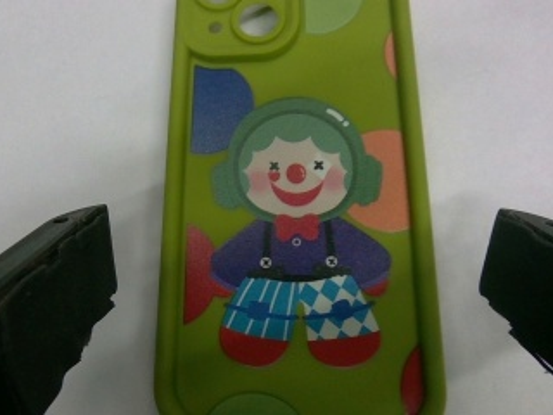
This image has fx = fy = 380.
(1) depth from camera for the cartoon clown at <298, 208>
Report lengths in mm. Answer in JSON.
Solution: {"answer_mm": 108}
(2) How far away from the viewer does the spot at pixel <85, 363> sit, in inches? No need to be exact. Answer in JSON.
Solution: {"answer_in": 4}
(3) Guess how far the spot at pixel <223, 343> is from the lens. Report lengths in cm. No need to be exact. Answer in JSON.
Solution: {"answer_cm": 10}
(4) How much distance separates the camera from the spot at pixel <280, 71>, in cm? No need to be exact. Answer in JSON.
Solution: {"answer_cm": 12}
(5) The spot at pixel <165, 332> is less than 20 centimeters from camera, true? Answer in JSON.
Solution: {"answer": true}
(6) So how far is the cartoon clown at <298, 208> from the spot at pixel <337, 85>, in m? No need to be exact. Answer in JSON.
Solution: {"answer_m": 0.04}
